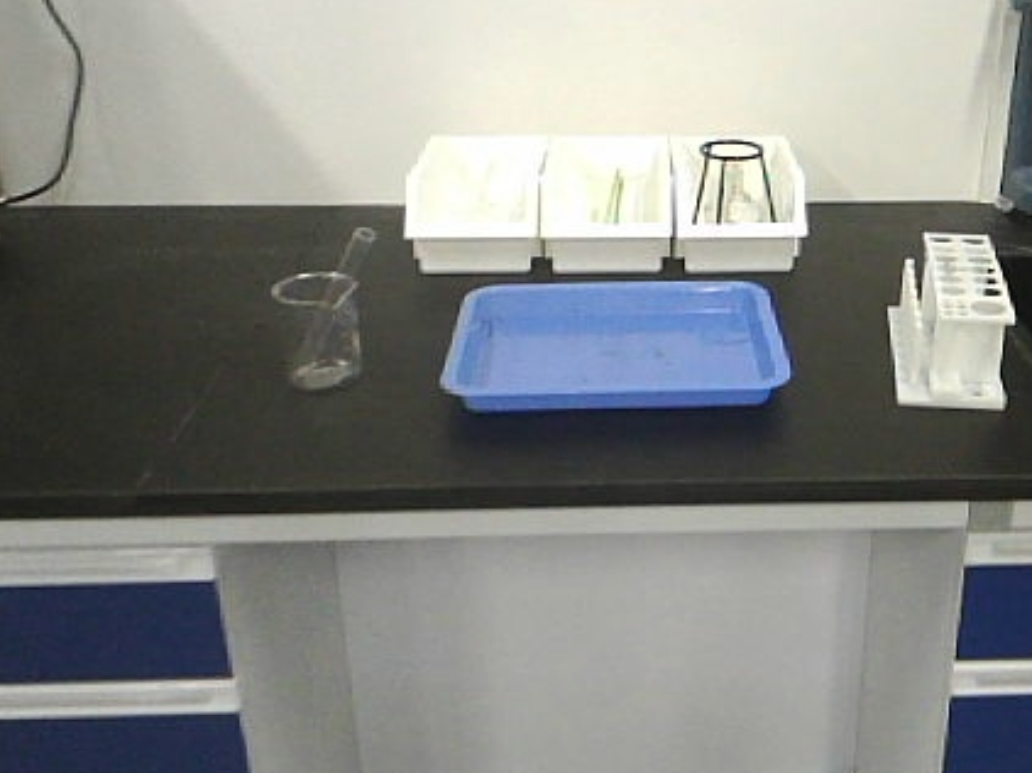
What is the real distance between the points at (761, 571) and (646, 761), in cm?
34.5
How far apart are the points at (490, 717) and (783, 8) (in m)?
1.033
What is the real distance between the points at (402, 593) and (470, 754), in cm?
28.1
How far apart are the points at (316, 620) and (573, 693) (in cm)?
41.0
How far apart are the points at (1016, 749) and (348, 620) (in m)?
0.795
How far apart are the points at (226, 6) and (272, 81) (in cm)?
11.1
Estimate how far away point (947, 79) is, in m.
1.651
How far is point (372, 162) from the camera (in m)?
1.670
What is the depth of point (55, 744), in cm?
119.1
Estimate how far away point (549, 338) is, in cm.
129.3
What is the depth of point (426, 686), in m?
1.606
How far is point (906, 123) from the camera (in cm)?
166.9
